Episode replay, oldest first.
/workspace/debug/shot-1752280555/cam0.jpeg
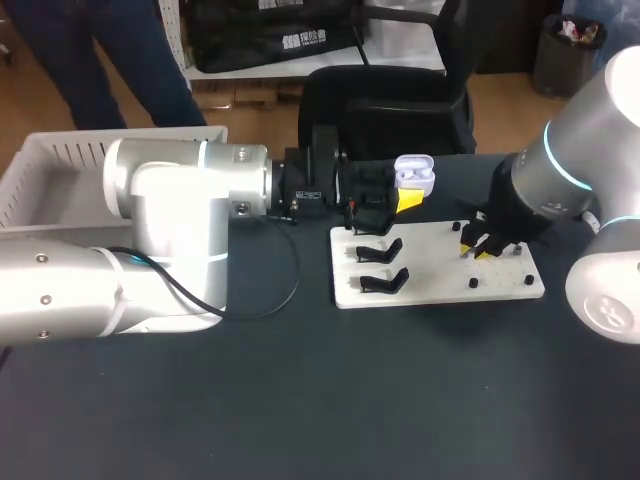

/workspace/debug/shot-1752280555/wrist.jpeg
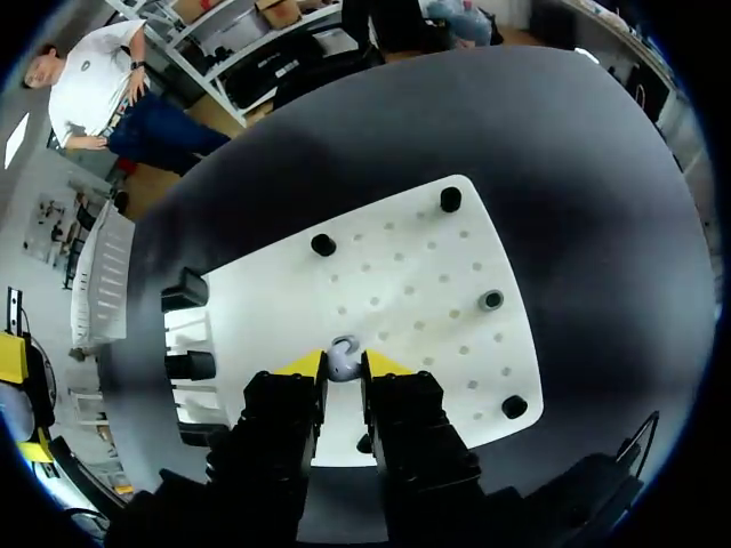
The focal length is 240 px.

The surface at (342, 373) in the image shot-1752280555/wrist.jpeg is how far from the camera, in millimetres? 98 millimetres
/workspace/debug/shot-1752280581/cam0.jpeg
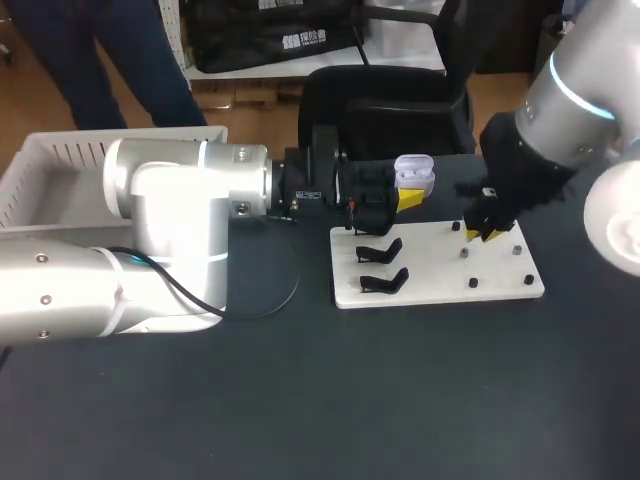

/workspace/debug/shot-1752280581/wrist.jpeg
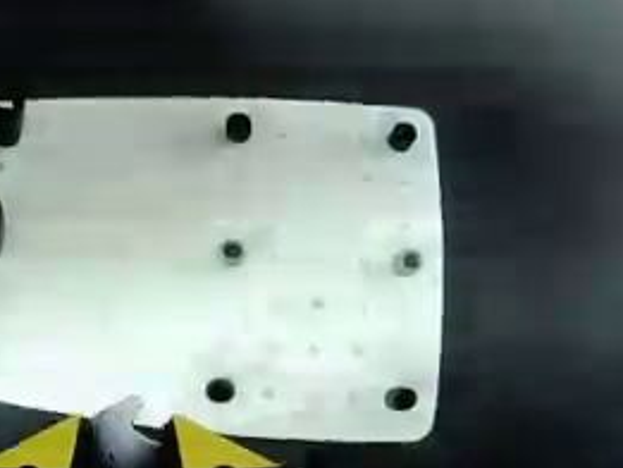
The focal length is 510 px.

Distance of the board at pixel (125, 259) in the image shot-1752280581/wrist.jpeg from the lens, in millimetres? 218 millimetres
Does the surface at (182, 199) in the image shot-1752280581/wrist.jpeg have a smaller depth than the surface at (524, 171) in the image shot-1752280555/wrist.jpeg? No
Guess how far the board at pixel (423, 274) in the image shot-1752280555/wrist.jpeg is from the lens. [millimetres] 129 millimetres
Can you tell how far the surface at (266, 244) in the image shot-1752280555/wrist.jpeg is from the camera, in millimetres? 178 millimetres
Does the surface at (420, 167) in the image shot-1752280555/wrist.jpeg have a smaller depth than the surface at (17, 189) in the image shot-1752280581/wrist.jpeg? Yes
